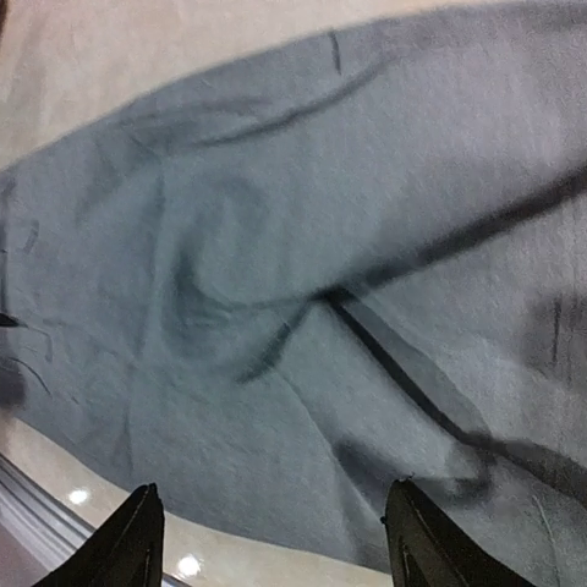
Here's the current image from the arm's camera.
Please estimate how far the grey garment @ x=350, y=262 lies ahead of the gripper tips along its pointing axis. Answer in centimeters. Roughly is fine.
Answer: Approximately 7 cm.
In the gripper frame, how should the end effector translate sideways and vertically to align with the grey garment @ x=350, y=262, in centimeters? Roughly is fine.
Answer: Move 3 cm right and 4 cm up.
